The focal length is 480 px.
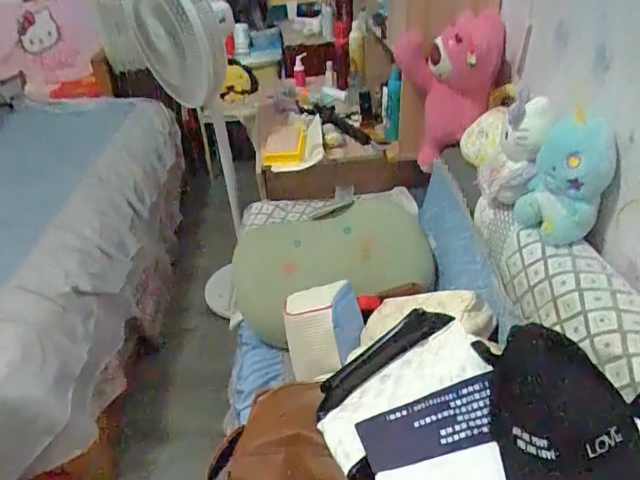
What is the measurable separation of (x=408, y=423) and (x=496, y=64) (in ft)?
2.77

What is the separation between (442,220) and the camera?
127.3cm

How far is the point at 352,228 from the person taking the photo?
4.183 feet

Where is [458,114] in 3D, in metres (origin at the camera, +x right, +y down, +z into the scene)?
(0.343, -0.310, 1.198)

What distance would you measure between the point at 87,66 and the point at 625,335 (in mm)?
2511

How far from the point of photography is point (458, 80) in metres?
1.12

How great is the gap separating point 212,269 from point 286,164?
33.21 inches

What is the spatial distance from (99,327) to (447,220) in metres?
0.96

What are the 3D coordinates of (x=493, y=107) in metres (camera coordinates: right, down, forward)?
(0.419, -0.321, 1.174)

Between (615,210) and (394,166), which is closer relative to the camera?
(615,210)

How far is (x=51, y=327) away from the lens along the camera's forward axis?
1043 mm

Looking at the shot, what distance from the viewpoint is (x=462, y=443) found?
2.022ft

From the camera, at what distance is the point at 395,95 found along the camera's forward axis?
4.406ft

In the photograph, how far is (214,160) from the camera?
1.74m

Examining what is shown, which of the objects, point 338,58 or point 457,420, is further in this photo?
point 338,58

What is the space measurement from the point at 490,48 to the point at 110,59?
70.92 inches

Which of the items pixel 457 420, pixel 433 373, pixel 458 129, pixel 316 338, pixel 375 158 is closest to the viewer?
pixel 457 420

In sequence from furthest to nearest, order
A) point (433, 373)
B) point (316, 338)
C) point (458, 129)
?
point (458, 129)
point (316, 338)
point (433, 373)

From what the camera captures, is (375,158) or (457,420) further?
(375,158)

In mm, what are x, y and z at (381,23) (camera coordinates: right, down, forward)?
(195, -687, 1533)

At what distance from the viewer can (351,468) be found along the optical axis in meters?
0.64

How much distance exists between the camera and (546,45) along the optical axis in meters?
0.93

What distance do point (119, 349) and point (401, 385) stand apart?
2.897 ft
